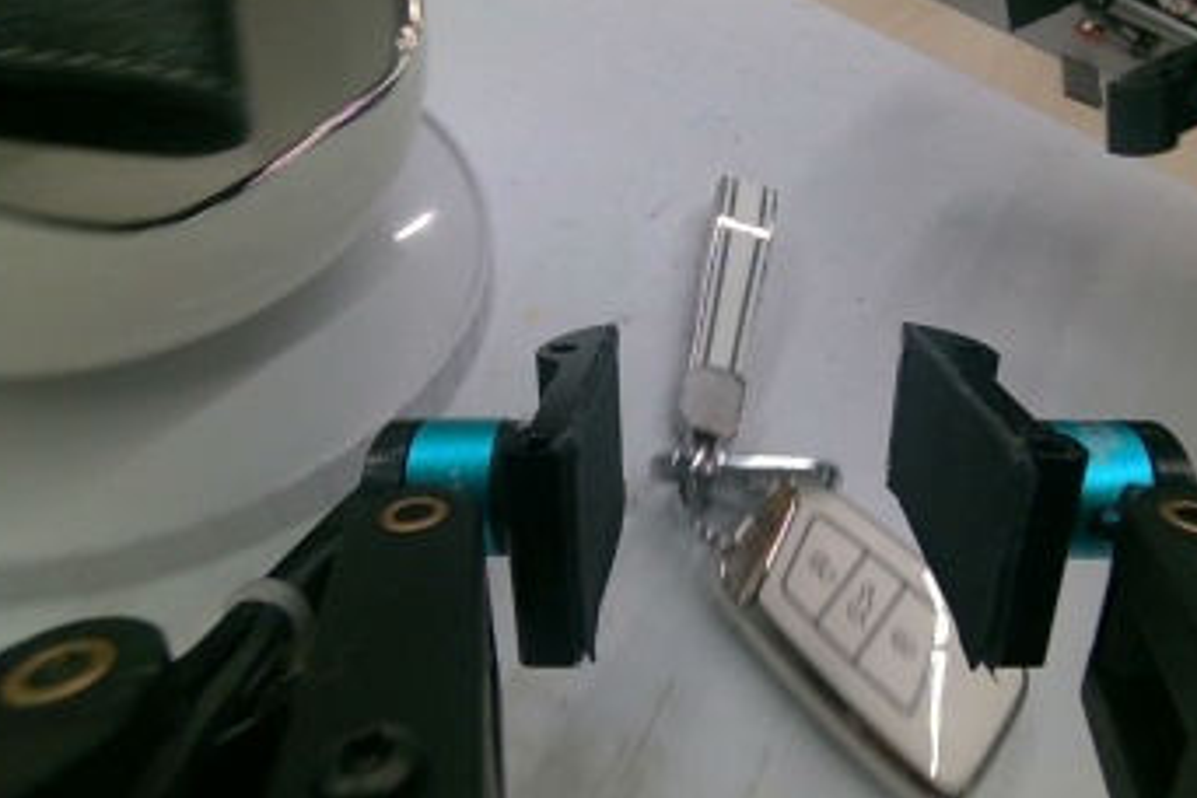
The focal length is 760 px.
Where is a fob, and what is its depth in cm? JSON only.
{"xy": [834, 603], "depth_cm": 15.4}
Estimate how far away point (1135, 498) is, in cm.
7.4
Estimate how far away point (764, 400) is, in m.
0.202
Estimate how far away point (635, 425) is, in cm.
18.8
